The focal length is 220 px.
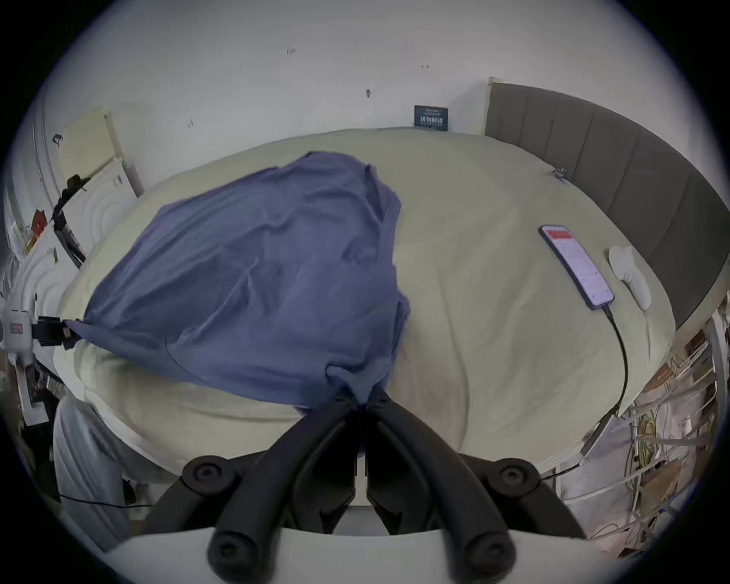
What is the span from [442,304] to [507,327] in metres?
0.07

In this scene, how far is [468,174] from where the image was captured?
38.5 centimetres

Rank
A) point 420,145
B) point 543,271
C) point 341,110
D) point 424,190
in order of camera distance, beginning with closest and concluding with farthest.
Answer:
point 543,271
point 424,190
point 420,145
point 341,110

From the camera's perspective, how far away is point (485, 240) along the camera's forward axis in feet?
0.84

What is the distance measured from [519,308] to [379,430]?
206 millimetres

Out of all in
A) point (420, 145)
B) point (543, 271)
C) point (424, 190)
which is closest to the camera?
point (543, 271)

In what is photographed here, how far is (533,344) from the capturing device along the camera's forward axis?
0.17m

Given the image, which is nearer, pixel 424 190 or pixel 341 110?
pixel 424 190

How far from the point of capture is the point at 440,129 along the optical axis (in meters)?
0.85

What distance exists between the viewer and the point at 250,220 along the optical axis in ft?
0.89

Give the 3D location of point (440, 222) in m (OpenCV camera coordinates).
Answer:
(0.105, -0.098, 0.281)

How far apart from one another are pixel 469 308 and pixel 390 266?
0.09 m

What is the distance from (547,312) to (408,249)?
185 mm

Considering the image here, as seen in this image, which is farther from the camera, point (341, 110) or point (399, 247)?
point (341, 110)

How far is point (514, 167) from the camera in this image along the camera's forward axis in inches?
16.38

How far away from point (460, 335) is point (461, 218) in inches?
7.31

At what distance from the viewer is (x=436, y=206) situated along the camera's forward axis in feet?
1.00

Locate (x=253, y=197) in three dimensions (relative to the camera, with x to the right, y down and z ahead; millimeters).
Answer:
(-187, -159, 309)

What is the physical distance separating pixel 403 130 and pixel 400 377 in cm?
94.2

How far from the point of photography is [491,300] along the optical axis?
0.671 ft

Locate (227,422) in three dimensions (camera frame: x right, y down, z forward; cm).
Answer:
(-12.6, 12.0, 14.9)

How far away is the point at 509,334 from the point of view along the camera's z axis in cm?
18.1

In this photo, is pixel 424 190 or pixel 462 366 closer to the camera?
pixel 462 366
